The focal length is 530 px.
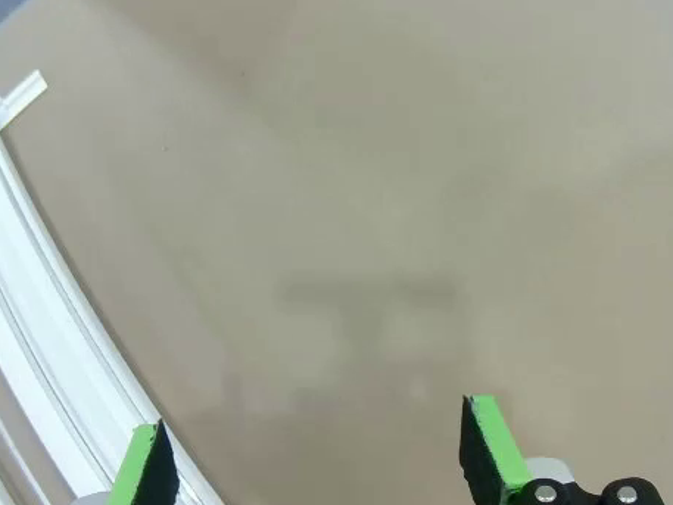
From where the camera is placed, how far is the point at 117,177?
26.4 centimetres

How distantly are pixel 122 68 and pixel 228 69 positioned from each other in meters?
0.065

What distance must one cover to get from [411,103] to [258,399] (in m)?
0.163

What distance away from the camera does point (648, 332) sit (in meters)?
0.233

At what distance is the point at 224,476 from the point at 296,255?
113 millimetres

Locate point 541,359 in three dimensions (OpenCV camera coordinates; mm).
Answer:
(97, 50, 235)

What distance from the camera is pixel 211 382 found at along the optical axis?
0.801 feet

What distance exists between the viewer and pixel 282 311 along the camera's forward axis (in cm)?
24.7

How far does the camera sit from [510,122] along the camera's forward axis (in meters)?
0.254

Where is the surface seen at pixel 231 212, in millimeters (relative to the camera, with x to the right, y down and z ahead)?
(-51, -20, 257)

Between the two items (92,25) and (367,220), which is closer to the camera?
(367,220)

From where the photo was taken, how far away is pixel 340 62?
26.5 centimetres

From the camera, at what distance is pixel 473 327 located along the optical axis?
240mm

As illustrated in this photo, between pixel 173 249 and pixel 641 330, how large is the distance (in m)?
0.237

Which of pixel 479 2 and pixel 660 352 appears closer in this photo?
pixel 660 352

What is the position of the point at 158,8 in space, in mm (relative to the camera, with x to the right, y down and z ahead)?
(-103, -145, 280)

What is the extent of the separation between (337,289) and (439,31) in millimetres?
146

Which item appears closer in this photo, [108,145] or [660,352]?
[660,352]

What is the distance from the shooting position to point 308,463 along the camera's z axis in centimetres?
23.6

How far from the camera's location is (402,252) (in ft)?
0.813

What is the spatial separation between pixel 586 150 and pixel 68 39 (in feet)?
0.998
